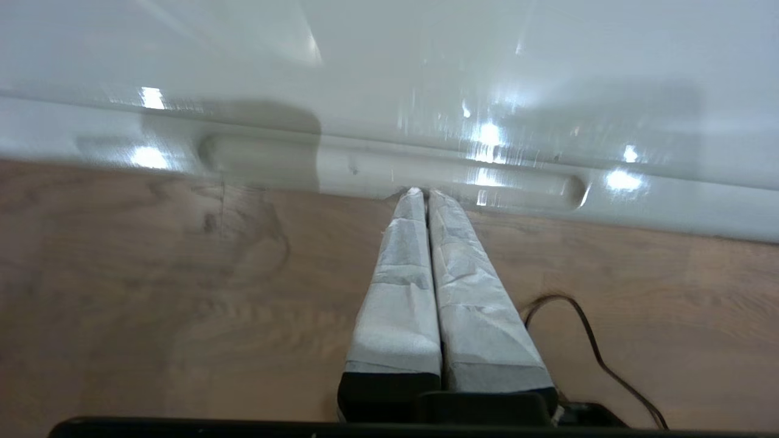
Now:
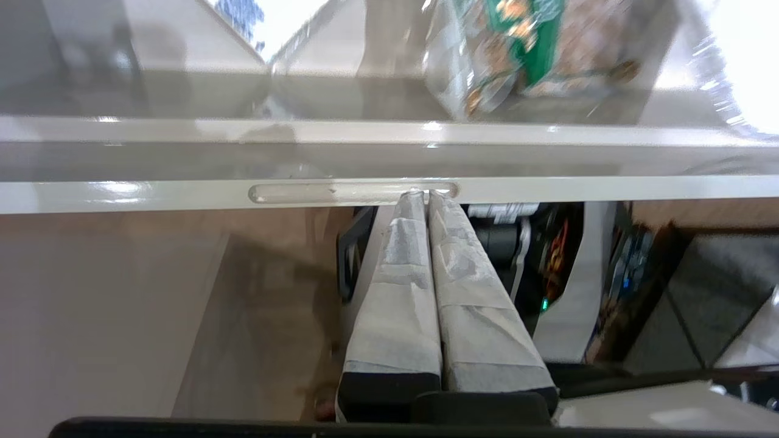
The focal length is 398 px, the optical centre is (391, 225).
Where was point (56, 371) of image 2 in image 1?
out of view
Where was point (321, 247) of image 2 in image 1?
out of view
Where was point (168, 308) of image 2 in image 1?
out of view
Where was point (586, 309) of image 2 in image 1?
out of view
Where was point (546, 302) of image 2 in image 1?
out of view
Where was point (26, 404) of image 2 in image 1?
out of view
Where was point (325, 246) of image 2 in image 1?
out of view
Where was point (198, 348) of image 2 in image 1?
out of view
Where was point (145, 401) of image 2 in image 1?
out of view
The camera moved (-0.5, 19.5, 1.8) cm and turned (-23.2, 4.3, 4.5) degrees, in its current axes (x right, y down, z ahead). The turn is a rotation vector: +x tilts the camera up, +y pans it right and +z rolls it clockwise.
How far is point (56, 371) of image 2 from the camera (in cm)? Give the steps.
Same point in image 1: out of view, so can't triangulate
Estimated depth ≈ 55.0 cm
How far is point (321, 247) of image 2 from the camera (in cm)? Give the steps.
Same point in image 1: out of view, so can't triangulate
Estimated depth ≈ 95.7 cm
